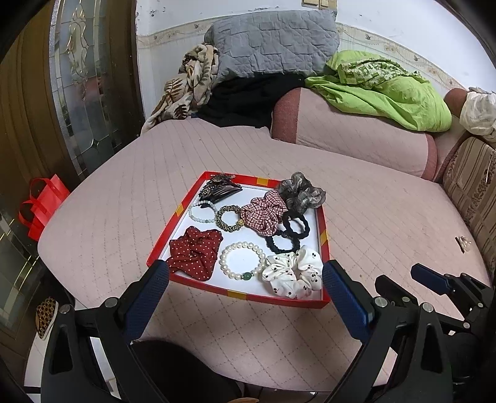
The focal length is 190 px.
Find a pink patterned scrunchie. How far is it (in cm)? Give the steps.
Location: (262, 214)
Edges: (248, 227), (284, 202)
Apparent size = sqrt((284 - 248)**2 + (227 - 202)**2) = 44 px
True size ~ 8.2 cm
Depth = focal length * true size / apparent size = 190 * 8.2 / 44 = 35.4 cm
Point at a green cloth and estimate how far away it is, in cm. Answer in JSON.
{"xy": [364, 83], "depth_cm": 53.6}
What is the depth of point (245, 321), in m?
0.226
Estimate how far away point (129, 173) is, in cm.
48.8
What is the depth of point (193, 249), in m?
0.263
